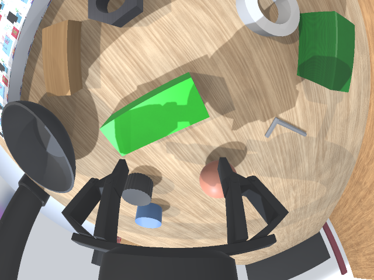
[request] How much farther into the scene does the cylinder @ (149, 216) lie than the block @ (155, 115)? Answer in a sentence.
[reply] Depth difference is 0.089 m.
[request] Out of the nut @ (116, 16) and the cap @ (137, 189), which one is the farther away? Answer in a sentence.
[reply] That would be the cap.
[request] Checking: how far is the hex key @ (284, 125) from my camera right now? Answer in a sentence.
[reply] It's roughly 0.144 m from the lens.
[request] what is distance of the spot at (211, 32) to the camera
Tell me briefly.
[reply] Around 0.098 m.
